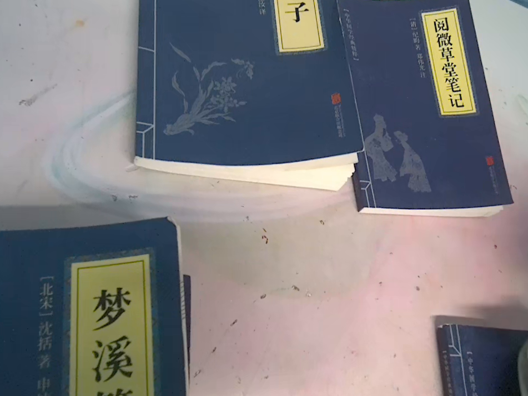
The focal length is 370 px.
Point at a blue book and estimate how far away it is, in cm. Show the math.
Position in the image: (247, 111)
Endpoints: (138, 45), (345, 51)
Span in the image = √((345 - 138)² + (51 - 45)²) = 207 px
Actual span ≈ 12.6 cm
Depth = focal length · actual span / span in the image = 370 · 12.6 / 207 = 22.5 cm
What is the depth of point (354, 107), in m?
0.229
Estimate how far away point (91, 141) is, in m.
0.202
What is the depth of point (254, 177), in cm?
22.9
